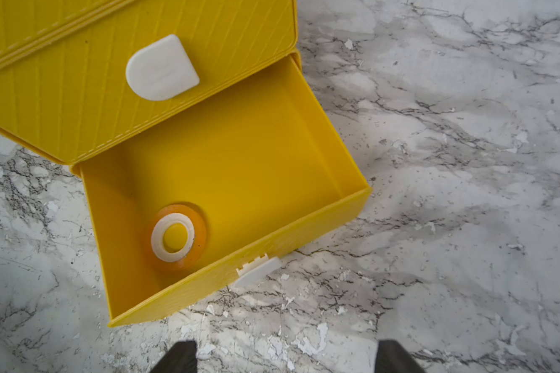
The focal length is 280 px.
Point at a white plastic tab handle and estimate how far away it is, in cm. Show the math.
Location: (162, 75)
Edges: (130, 86), (188, 57)
Apparent size = √((188 - 130)² + (86 - 57)²) = 65 px
Physical size ≈ 3.7 cm
Depth = focal length · physical size / apparent size = 280 · 3.7 / 65 = 15.9 cm
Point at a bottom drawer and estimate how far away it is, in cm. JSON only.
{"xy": [251, 159], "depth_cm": 26.7}
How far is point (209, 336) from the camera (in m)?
0.23
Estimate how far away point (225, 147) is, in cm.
27.4
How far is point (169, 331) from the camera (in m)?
0.23
